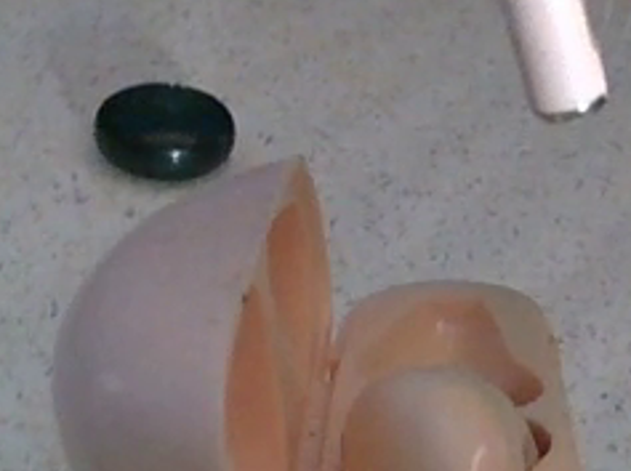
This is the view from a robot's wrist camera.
### To help a person at the camera spot the seated earbud seen at (440, 451), should I tell them it's right or left of the black puck?
right

### With a barrier placed midway between the seated earbud seen at (440, 451) and the black puck, which side of it in the image, right or left, would the arm reach to grab the seated earbud seen at (440, 451)?
right

### If a robot cleared objects in order of distance from the camera, farthest first, would the black puck be cleared before the seated earbud seen at (440, 451)?
yes

### A case fits the black puck snugly. Would there be room to spare if the seated earbud seen at (440, 451) were put in it instead?
yes

### Would a sleeve tailored to the black puck be too loose on the seated earbud seen at (440, 451)?
yes

